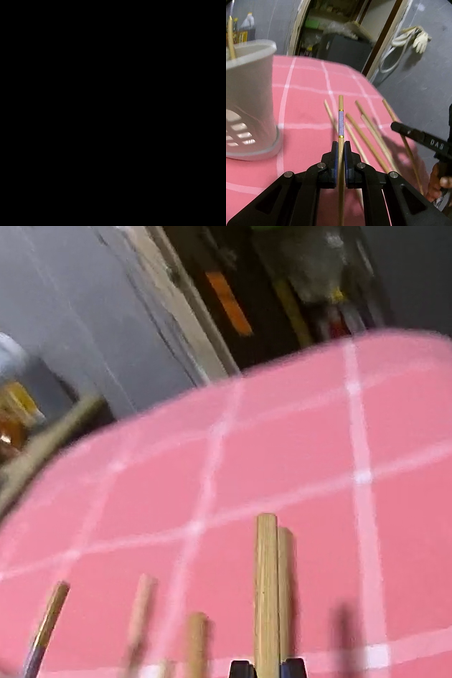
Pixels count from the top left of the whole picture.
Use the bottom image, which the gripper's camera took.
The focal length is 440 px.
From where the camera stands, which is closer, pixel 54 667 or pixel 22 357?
pixel 54 667

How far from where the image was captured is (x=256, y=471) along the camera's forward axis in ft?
0.94

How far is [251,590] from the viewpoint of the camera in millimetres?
205

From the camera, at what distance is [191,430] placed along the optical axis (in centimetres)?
38.0

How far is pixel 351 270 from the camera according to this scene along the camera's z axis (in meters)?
1.50

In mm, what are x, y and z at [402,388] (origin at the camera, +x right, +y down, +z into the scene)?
(118, -48, 285)

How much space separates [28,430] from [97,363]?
0.644 ft

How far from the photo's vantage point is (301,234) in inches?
69.08

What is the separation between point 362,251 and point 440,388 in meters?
0.94

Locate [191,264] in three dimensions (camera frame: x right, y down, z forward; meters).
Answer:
(-0.071, -0.374, 0.815)

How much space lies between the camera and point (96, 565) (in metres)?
0.29

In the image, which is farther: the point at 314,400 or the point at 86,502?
the point at 86,502

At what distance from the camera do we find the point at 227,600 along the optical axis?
0.681 ft

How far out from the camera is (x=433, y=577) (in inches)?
6.35

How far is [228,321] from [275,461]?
2.200 ft

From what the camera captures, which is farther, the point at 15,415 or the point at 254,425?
the point at 15,415

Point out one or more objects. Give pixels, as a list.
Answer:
- plain wooden chopstick (266, 597)

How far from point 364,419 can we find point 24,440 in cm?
74.8
